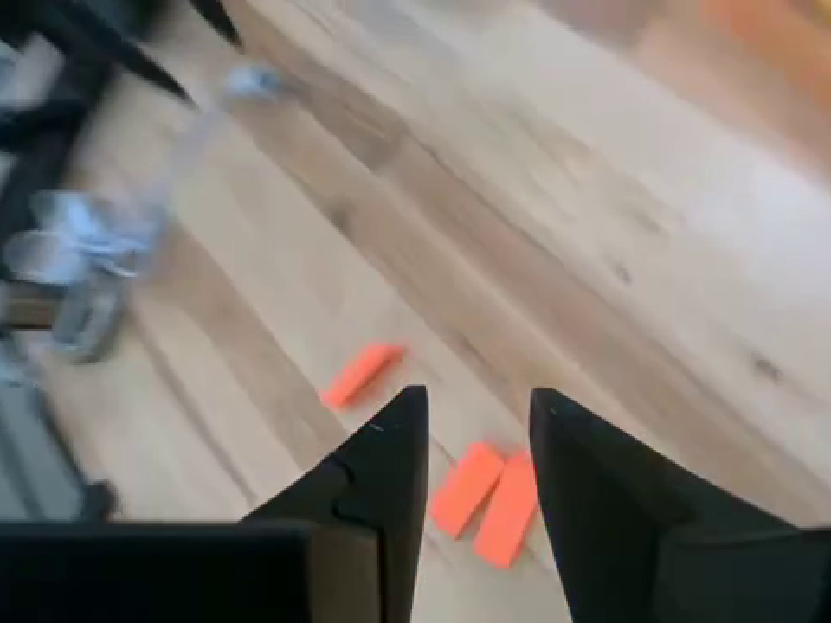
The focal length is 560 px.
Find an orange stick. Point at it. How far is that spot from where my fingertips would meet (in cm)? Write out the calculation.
Where the fingertips would meet: pixel (480, 408), depth ≈ 10.9 cm
Orange stick: pixel (470, 481), depth ≈ 30.2 cm
Forward = object depth - fingertip depth = 30.2 - 10.9 = 19.3 cm
Right of the fingertips ≈ 1.3 cm
Down from the fingertips ≈ 7.3 cm
Straight-line distance = √(forward² + right² + down²) = √(19.3² + 1.3² + 7.3²) = 20.7 cm
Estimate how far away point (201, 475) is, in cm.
41.6
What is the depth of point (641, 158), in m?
0.28
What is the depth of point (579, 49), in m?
0.30
